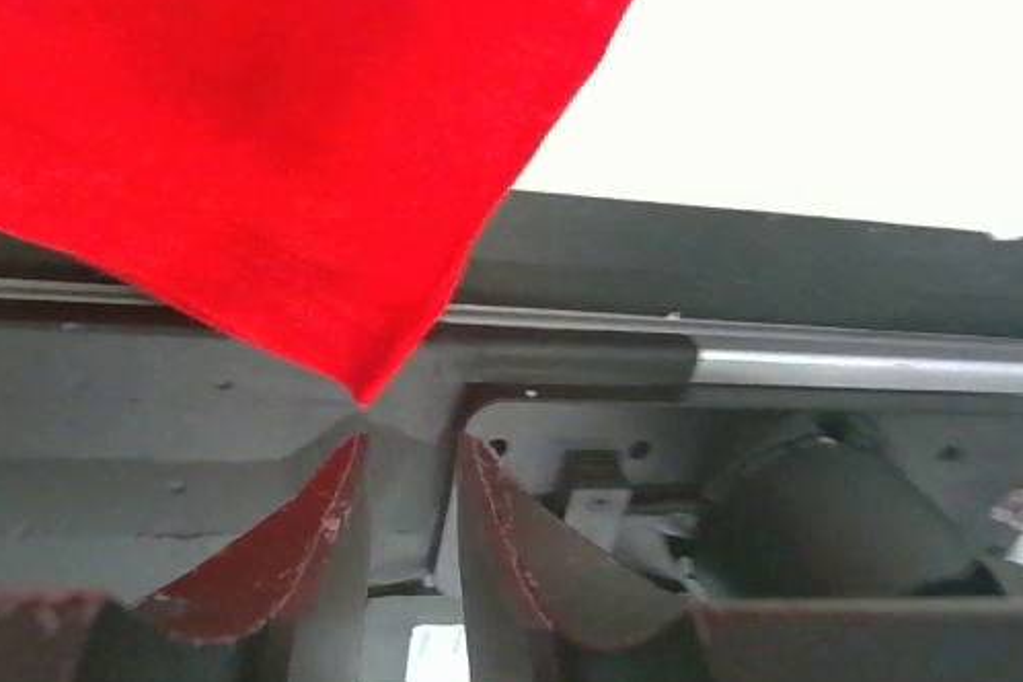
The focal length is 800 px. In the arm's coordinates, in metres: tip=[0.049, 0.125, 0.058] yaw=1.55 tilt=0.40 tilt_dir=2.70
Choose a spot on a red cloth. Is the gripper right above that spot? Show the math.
Red cloth: at (255, 83)
Spot straight below the gripper: (382, 345)
Gap right in the image ≈ -0.023 m
Gap up in the image ≈ 0.060 m
Image right, in the arm's axes = (cos(yaw), sin(yaw)) = (cos(1.55), sin(1.55)) = (0.021, 1.000)
Image up, in the arm's axes = (-sin(yaw), cos(yaw)) = (-1.000, 0.021)
Move = gap right · image right + gap up · image up = -0.023 · (0.021, 1.000) + 0.060 · (-1.000, 0.021) = (-0.060, -0.022) m
New position = tip + move = (0.049, 0.125) + (-0.060, -0.022) = (-0.011, 0.103) m
Distance to move = √((-0.060)² + (-0.022)²) = 0.064 m
Lined up (within 0.02 m)? 0.064 ≥ 0.02, so no
